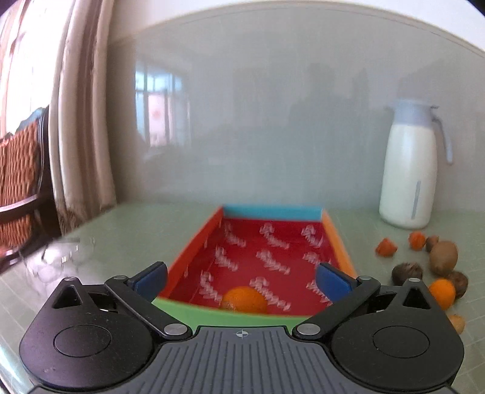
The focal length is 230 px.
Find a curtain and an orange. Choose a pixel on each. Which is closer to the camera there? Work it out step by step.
Curtain: pixel (79, 121), depth ≈ 49.2 cm
Orange: pixel (244, 300), depth ≈ 19.2 cm
Compare the depths: 19.2 < 49.2
Closer: orange
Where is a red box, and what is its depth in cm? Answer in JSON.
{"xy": [194, 252], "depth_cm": 25.8}
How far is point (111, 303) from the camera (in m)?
0.080
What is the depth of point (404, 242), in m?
0.327
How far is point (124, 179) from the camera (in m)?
0.626
